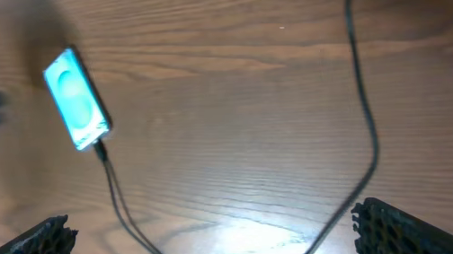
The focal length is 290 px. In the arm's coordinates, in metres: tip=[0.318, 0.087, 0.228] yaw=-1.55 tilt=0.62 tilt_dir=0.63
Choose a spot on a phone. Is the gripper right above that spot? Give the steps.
Phone: pixel (73, 91)
Where the gripper would land: (285, 171)
Error right in the picture: about -0.299 m
Error up in the picture: about 0.107 m
Picture right, in the arm's axes = (cos(yaw), sin(yaw)) = (cos(-1.55), sin(-1.55)) = (0.021, -1.000)
Picture up, in the arm's axes = (-sin(yaw), cos(yaw)) = (1.000, 0.021)
Move = error right * picture right + error up * picture up = -0.299 * (0.021, -1.000) + 0.107 * (1.000, 0.021) = (0.101, 0.301) m
New position = tip + move = (0.318, 0.087) + (0.101, 0.301) = (0.419, 0.388) m
Distance to move = sqrt(0.101^2 + 0.301^2) = 0.317 m
Lined up (within 0.02 m)? 0.317 >= 0.02, so no
